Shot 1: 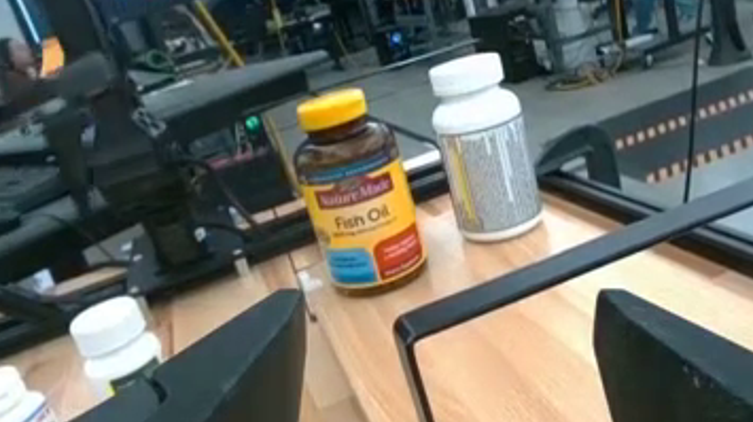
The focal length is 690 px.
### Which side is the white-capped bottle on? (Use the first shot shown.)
Left

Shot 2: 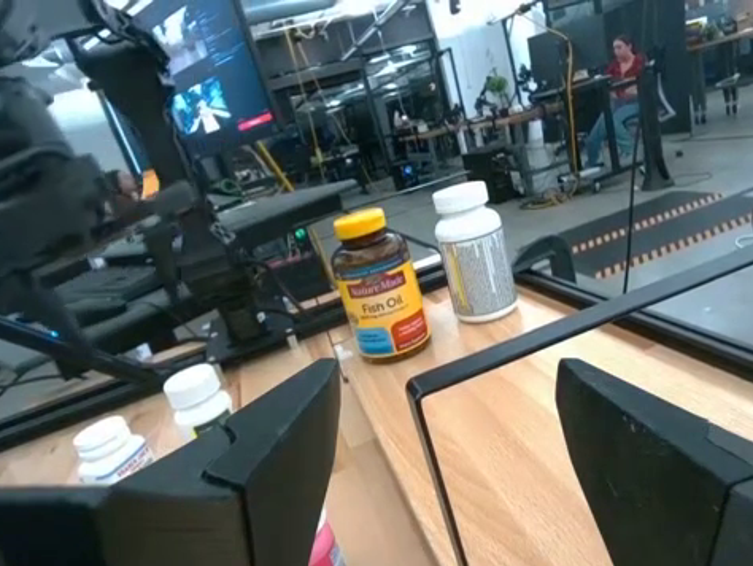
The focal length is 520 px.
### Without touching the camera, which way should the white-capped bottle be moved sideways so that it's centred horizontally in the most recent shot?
Right

